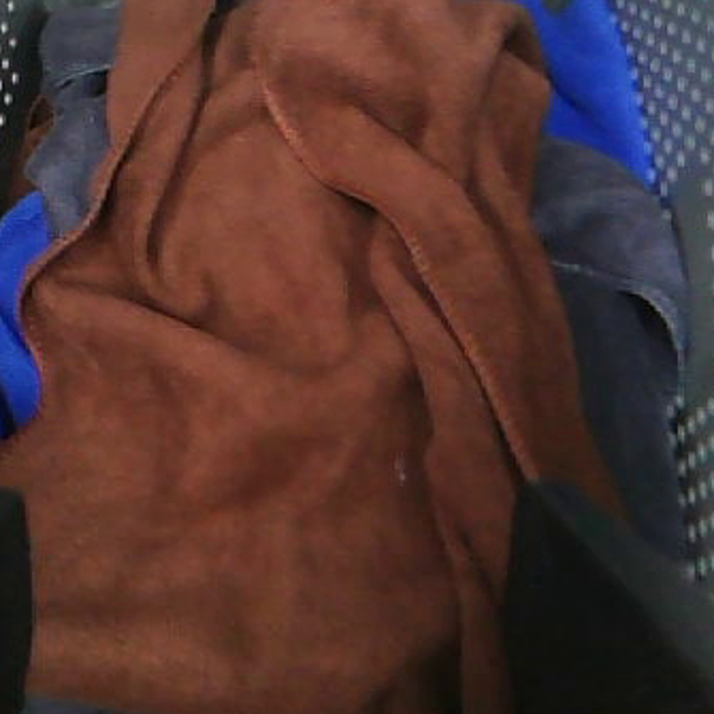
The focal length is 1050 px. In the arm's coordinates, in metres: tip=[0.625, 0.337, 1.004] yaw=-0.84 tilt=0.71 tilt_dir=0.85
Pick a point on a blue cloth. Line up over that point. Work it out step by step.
Blue cloth: pixel (593, 114)
Going straight down, the gripper lands at: (307, 614)
Offset right in the picture ≈ 0.096 m
Offset up in the picture ≈ 0.168 m
Picture right, in the arm's axes = (cos(yaw), sin(yaw)) = (cos(-0.84), sin(-0.84)) = (0.667, -0.745)
Picture up, in the arm's axes = (-sin(yaw), cos(yaw)) = (0.745, 0.667)
Move = offset right · picture right + offset up · picture up = 0.096 · (0.667, -0.745) + 0.168 · (0.745, 0.667) = (0.189, 0.041) m
Target = tip + move = (0.625, 0.337) + (0.189, 0.041) = (0.814, 0.378) m
Distance to move = √(0.189² + 0.041²) = 0.193 m
Lined up before the move (within 0.02 m)? 0.193 ≥ 0.02, so no
